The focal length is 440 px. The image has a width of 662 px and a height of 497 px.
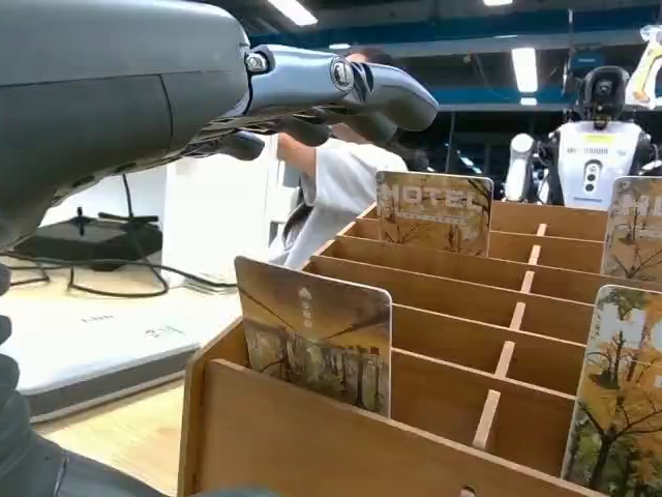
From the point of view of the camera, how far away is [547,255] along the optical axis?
18.7 cm

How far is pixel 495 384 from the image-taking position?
12.2cm

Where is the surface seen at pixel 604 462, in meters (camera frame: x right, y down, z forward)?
(0.067, 0.052, 0.109)

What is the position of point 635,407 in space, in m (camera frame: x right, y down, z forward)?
(0.072, 0.037, 0.105)

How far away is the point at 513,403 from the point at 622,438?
0.03 metres

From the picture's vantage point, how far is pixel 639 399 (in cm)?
10.5

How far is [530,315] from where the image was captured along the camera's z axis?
0.15 meters

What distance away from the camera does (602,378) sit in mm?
107

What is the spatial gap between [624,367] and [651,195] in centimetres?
8.1

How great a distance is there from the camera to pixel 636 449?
106mm

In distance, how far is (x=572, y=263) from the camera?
0.18 meters

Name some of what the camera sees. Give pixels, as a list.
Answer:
- card (314,333)

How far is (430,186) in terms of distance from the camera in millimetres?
179

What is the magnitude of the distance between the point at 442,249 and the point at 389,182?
0.115 feet
